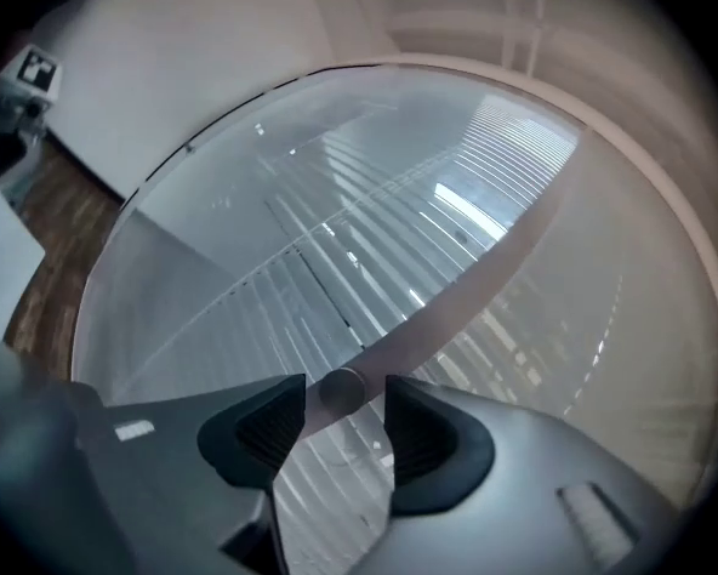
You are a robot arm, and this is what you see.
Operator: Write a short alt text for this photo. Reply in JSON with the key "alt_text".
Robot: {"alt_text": "Wide-angle view past two gripper fingers toward a large, shiny, curved surface with striped reflections"}
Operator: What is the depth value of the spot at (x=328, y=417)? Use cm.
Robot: 10.7 cm
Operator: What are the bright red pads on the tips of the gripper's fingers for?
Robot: The pads are black, not red.
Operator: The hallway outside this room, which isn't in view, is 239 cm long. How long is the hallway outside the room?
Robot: 239 cm
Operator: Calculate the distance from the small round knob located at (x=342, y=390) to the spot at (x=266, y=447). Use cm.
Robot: 6.2 cm
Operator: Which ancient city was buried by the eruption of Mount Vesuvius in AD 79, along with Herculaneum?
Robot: Pompeii
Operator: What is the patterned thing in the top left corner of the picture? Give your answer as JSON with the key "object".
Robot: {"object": "a black and white square marker"}
